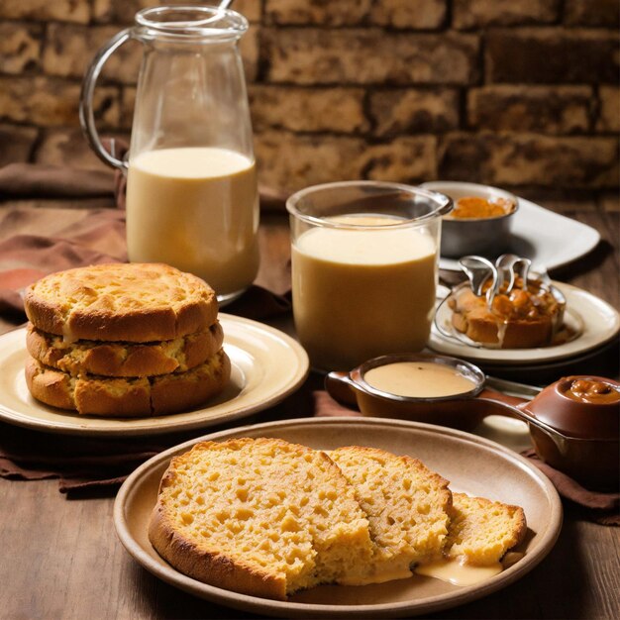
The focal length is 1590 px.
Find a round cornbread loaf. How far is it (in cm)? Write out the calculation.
Pixel: (258, 517)
Edge pixels: (156, 505), (366, 531)
Apparent size = sqrt((366 - 156)^2 + (531 - 505)^2) = 212 px
Actual size ≈ 11.7 cm
Distance = focal length * actual size / apparent size = 1590 * 11.7 / 212 = 87.8 cm
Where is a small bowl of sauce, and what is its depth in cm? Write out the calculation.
Pixel: (410, 387)
Edge pixels: (325, 383), (481, 389)
Apparent size = sqrt((481 - 325)^2 + (389 - 383)^2) = 156 px
Actual size ≈ 10.3 cm
Distance = focal length * actual size / apparent size = 1590 * 10.3 / 156 = 105.0 cm
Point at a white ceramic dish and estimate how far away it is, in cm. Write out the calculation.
Pixel: (543, 238)
Edge pixels: (440, 259), (598, 234)
Apparent size = sqrt((598 - 440)^2 + (259 - 234)^2) = 160 px
Actual size ≈ 14.1 cm
Distance = focal length * actual size / apparent size = 1590 * 14.1 / 160 = 140.1 cm
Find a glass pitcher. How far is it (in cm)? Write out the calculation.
Pixel: (187, 146)
Edge pixels: (172, 6), (220, 300)
Apparent size = sqrt((220 - 172)^2 + (300 - 6)^2) = 298 px
Actual size ≈ 22.6 cm
Distance = focal length * actual size / apparent size = 1590 * 22.6 / 298 = 120.6 cm
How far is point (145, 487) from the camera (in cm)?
91.6
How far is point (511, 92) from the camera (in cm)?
175.7
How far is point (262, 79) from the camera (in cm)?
178.1
